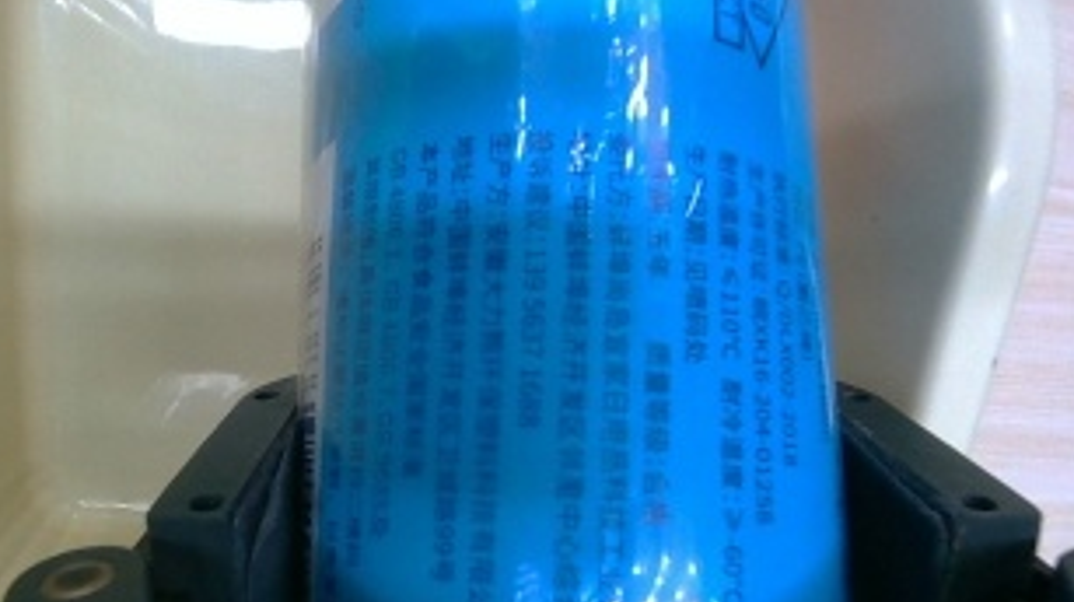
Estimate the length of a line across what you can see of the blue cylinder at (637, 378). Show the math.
Actual size: about 5.2 cm
Edges: (306, 378), (830, 378)
Size in pixels = 830 - 306 = 524 px
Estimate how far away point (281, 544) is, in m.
0.078
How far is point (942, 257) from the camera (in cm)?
8.8
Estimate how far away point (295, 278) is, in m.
0.220
